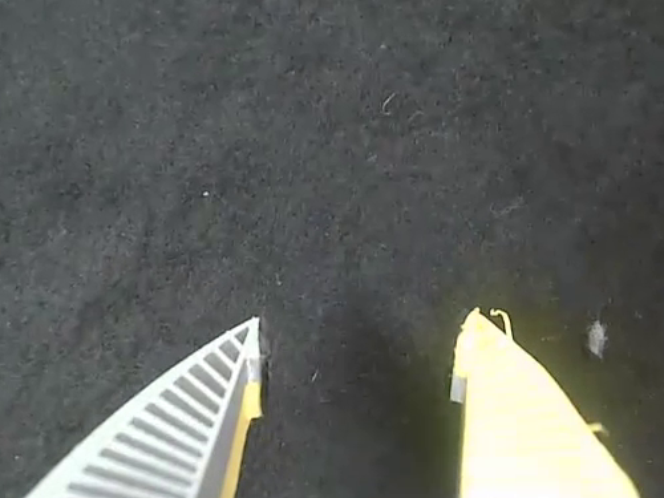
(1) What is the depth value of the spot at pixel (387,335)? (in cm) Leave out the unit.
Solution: 16.1
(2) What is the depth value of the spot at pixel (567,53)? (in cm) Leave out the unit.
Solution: 15.8
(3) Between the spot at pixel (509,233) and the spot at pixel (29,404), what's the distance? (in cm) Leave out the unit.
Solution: 13.5
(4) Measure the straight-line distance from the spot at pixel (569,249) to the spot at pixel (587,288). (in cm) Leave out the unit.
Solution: 1.2
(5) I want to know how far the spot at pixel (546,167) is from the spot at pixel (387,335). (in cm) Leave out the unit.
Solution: 6.1
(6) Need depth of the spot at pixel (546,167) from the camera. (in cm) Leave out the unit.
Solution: 15.9
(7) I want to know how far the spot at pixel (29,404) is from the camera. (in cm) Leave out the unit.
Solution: 16.1
